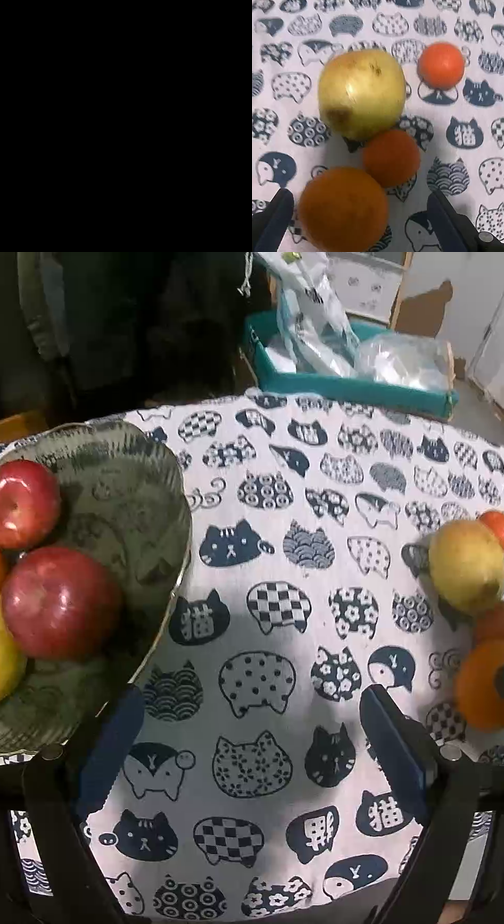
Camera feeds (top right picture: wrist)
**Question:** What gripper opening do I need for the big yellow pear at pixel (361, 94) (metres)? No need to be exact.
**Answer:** Just about 0.06 metres.

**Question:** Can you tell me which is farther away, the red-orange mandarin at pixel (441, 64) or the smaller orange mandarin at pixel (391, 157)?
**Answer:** It would be the red-orange mandarin.

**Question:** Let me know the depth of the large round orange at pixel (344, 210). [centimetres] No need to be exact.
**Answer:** Around 12 centimetres.

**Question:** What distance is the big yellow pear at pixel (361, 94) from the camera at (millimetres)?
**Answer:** That's 135 millimetres.

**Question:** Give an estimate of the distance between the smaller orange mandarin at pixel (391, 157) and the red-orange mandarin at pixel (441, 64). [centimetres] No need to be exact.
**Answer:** They're about 10 centimetres apart.

